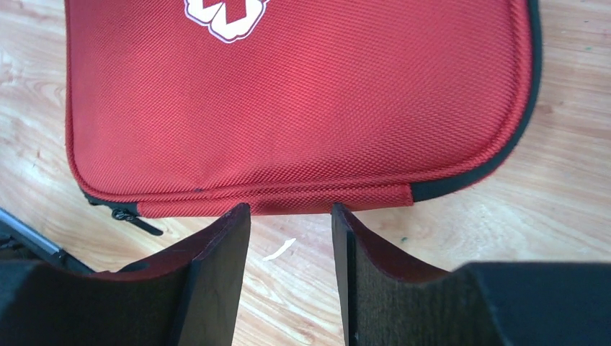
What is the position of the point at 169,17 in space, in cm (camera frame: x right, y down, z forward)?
(-7.5, -8.6, 17.3)

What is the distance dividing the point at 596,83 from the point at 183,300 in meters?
0.235

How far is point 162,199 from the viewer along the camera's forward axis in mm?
177

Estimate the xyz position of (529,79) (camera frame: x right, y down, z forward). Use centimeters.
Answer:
(10.0, -4.0, 13.5)

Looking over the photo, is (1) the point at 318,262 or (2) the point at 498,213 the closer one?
(2) the point at 498,213

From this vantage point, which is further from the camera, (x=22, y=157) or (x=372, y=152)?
(x=22, y=157)

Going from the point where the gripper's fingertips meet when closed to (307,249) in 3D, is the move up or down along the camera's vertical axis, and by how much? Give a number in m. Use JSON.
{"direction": "down", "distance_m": 0.041}

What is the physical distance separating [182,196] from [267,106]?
0.229 ft

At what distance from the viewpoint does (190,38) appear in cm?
17.0

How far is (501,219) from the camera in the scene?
190 millimetres

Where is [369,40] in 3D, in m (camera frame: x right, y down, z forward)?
(0.032, -0.062, 0.147)

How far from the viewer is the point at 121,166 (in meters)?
0.185

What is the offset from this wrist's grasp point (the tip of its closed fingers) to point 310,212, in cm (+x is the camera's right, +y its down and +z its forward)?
(1.0, 0.2, 1.4)

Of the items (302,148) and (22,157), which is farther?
(22,157)

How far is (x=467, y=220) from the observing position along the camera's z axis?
197 millimetres

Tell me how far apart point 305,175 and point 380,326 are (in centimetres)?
9.7

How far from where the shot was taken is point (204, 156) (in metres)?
0.169

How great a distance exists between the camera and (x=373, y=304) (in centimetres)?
6.7

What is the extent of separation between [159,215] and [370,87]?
13.9 centimetres

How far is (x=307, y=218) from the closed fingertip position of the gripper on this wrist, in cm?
9.2

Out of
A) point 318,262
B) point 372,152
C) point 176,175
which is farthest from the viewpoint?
point 318,262

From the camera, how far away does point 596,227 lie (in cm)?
17.3

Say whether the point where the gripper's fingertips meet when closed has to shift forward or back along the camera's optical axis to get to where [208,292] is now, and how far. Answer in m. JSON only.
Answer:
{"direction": "back", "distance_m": 0.062}

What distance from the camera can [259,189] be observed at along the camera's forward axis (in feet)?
0.530

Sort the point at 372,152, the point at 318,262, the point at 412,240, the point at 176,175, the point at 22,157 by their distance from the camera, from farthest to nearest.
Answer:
the point at 22,157 → the point at 318,262 → the point at 412,240 → the point at 176,175 → the point at 372,152

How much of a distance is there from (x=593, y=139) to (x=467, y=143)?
0.322 feet

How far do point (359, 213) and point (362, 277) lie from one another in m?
0.148
